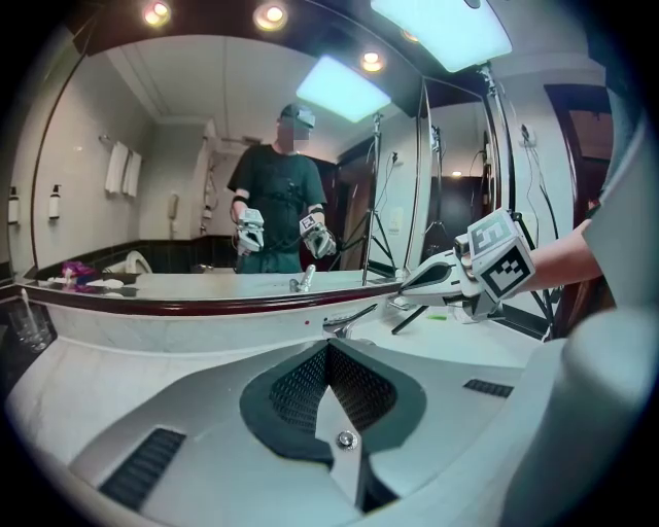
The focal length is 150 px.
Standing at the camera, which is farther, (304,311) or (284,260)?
(284,260)

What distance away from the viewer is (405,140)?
891 millimetres

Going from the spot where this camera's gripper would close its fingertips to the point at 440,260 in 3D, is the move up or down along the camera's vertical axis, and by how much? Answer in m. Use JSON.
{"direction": "up", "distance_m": 0.054}

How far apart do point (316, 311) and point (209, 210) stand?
2.098 metres

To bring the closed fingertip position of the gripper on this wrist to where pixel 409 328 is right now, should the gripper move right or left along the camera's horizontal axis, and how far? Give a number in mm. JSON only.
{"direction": "right", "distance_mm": 272}

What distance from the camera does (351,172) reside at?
1699 mm

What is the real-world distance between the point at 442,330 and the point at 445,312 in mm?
128

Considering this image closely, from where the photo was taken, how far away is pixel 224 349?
282 millimetres

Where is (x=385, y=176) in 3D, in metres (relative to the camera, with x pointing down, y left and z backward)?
(-0.638, -0.444, -1.041)

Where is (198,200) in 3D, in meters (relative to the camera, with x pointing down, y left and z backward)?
(-0.665, 1.396, -1.339)

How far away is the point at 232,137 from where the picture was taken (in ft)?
4.540

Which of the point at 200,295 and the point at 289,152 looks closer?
the point at 200,295

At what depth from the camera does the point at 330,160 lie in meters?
1.797

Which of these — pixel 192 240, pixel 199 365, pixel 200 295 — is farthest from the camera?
pixel 192 240

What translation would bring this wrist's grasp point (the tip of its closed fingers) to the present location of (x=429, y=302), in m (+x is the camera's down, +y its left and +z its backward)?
(0.005, -0.138, -0.082)

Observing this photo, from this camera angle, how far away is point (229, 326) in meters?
0.281

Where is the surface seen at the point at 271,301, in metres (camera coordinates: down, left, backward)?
(0.086, 0.119, -0.318)

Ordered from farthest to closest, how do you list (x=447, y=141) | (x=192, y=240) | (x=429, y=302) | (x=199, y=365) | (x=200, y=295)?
1. (x=192, y=240)
2. (x=447, y=141)
3. (x=200, y=295)
4. (x=199, y=365)
5. (x=429, y=302)

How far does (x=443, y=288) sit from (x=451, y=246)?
0.764m

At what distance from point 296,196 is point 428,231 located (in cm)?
80.4

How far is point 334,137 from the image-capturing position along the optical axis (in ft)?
5.144

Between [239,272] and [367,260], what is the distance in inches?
27.18

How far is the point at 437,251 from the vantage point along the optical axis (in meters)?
0.776

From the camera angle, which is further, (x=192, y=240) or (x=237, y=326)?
(x=192, y=240)

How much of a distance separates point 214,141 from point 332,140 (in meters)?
1.345

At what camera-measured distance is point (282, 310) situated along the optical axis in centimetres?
32.8

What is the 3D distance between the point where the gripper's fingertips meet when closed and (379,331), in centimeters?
40.8
